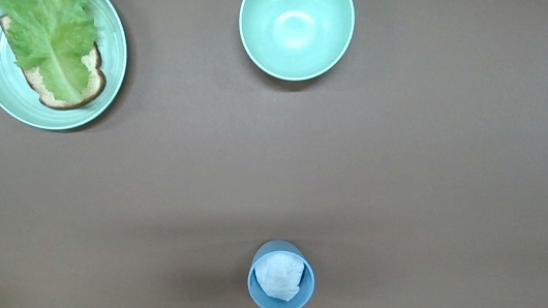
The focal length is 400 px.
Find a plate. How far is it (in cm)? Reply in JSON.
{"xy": [3, 79], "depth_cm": 53.2}
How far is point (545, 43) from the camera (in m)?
0.515
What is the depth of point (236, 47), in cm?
52.7
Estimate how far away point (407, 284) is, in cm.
57.9
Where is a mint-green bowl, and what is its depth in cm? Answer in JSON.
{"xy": [297, 6], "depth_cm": 50.3}
